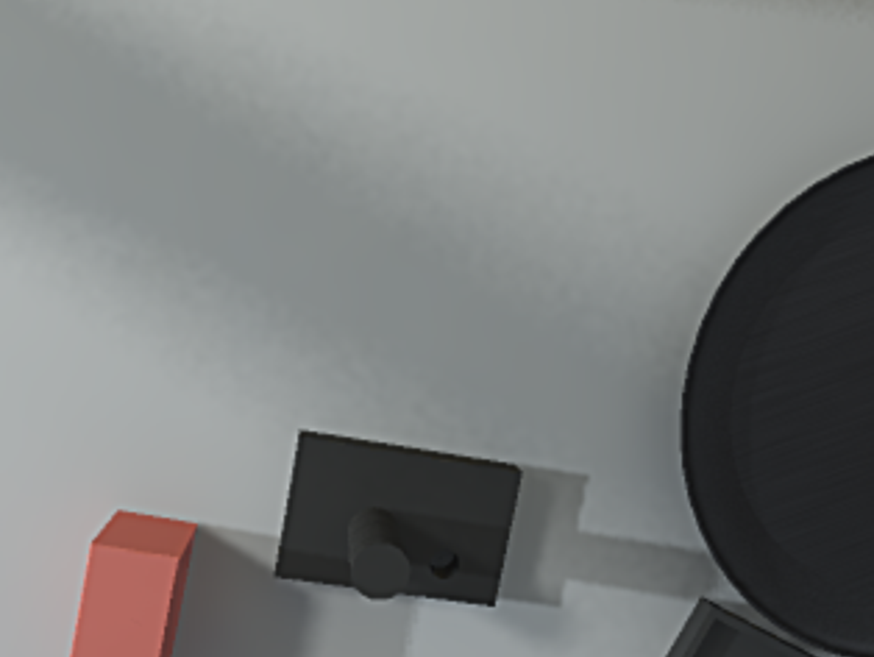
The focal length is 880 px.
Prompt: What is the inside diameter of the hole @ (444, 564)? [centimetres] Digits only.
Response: 1.3

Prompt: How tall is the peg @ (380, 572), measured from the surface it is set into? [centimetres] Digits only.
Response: 4.9

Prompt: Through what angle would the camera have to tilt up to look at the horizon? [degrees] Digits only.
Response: 82

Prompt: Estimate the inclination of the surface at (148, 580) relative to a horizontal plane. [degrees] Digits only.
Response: 0

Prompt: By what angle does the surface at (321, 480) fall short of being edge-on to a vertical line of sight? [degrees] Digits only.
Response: 90

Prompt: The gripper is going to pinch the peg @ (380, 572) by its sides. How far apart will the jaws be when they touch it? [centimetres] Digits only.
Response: 2.2

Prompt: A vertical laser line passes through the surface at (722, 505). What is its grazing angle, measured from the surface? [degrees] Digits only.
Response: 68

